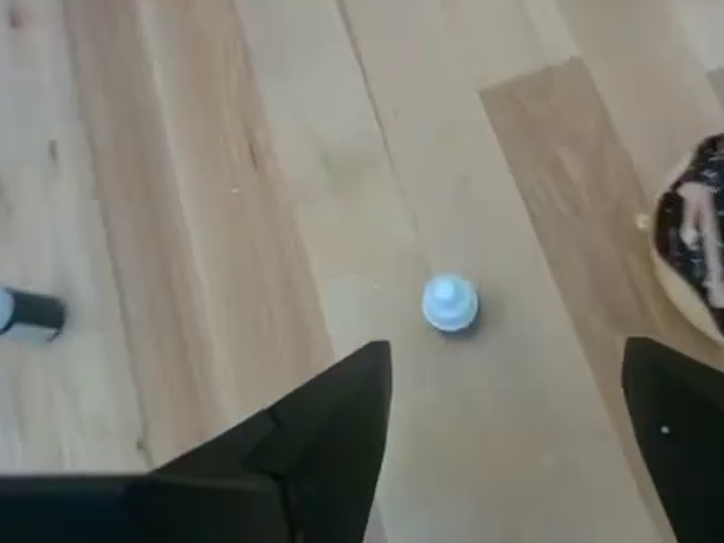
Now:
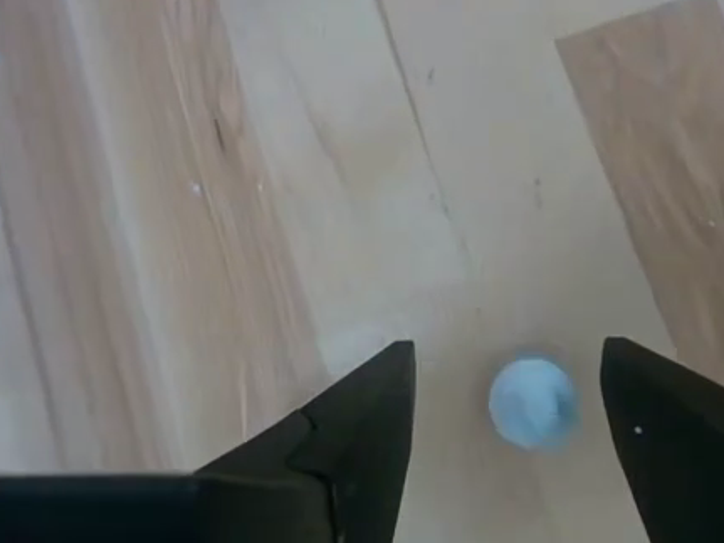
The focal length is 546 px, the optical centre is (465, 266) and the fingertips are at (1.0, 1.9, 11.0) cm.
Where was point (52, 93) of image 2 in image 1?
[140, 129]
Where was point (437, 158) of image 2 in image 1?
[398, 167]
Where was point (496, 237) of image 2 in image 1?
[437, 216]
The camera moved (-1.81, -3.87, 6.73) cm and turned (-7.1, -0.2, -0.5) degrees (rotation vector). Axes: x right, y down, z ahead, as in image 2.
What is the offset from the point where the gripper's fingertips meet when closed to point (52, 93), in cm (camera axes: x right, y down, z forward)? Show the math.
Same point in image 1: (140, 129)
Lens distortion: small
Corrected for the turn = (140, 129) rotated by (7.1, 0.2, 0.5) degrees = (131, 52)
Parallax in x = 131 - 52 = 79 px
Pixels from centre = 131 - 465 = -334 px
Depth = (focal length · move right - pixels from centre · move ahead) / parallax = (546 · (-1.81) - (-334) · 6.73) / 79 = (-988.26 - (-2247.82)) / 79 = 1259.56 / 79 = 15.9 cm
Right of the camera ≈ -12.2 cm
Down from the camera ≈ -5.1 cm
Offset = (right, down, depth) - fingertips = (-12.2, -5.1, 15.9) - (1.0, 1.9, 11.0) = (-13.2, -7.0, 4.9) cm
Between the fingers? no
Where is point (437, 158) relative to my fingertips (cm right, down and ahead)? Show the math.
Same point in image 1: (398, 167)
Lens distortion: small
Corrected for the turn = (398, 167) rotated by (7.1, 0.2, 0.5) degrees = (399, 95)
Parallax in y = 95 - 158 = -63 px
Pixels from centre = 95 - 266 = -171 px
Depth = (focal length · move down - pixels from centre · move ahead) / parallax = (546 · (-3.87) - (-171) · 6.73) / (-63) = (-2113.02 - (-1150.83)) / (-63) = -962.19 / (-63) = 15.3 cm
Right of the camera = (x - centre x) · depth / focal length = (437 - 465) · 15.3 / 546 = -0.8 cm
Down from the camera = (y - centre y) · depth / focal length = (158 - 266) · 15.3 / 546 = -3.0 cm
Offset = (right, down, depth) - fingertips = (-0.8, -3.0, 15.3) - (1.0, 1.9, 11.0) = (-1.8, -4.9, 4.3) cm
Between the fingers? no
